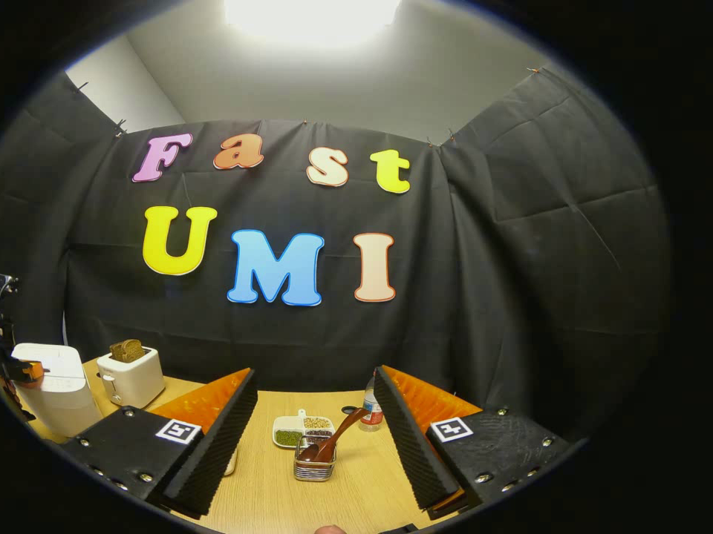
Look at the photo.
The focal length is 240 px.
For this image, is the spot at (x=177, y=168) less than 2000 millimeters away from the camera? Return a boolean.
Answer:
True
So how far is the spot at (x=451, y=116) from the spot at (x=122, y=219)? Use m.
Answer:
Approximately 3.093 meters
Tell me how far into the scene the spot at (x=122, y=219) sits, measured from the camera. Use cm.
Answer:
Approximately 68.0 centimeters
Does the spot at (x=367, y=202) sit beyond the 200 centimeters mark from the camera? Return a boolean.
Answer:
False
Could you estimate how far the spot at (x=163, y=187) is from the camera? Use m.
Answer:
Approximately 0.783 meters
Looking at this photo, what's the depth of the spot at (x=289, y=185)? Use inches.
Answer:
Approximately 38.8 inches
